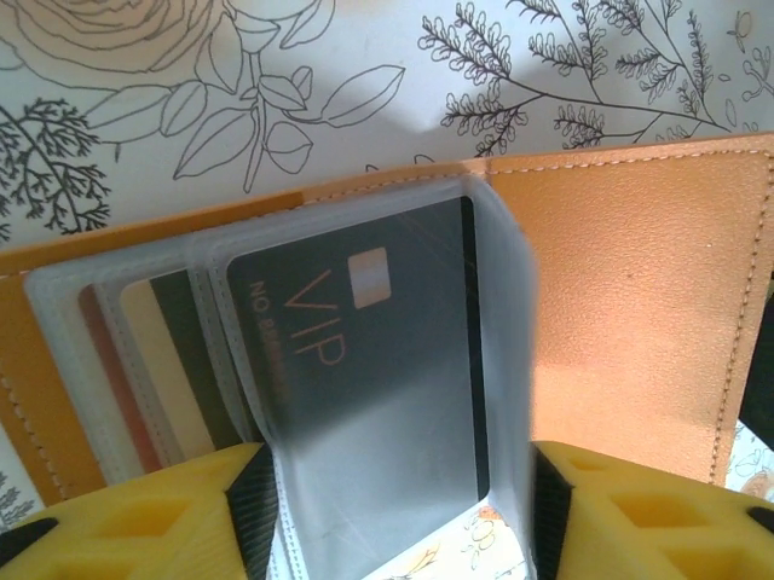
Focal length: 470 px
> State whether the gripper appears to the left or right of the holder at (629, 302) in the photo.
left
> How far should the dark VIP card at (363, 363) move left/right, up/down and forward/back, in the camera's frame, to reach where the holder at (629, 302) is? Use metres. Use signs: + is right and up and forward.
0.059, 0.012, 0.007
